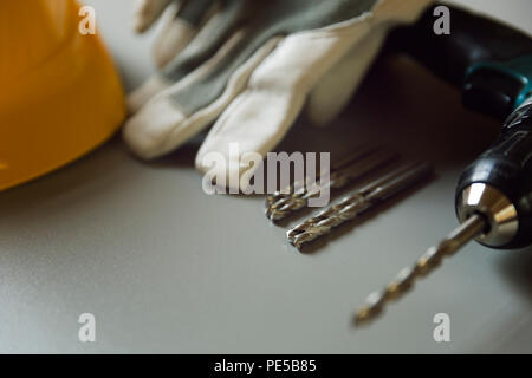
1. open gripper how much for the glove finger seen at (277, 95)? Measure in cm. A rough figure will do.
3 cm
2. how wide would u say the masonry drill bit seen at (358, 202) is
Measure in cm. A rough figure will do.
1 cm
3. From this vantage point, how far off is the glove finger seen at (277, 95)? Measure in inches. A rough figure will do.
21 in
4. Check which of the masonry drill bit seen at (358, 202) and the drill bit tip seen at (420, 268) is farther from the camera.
the masonry drill bit
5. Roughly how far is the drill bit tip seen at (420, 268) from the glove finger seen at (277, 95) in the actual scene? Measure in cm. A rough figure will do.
15 cm
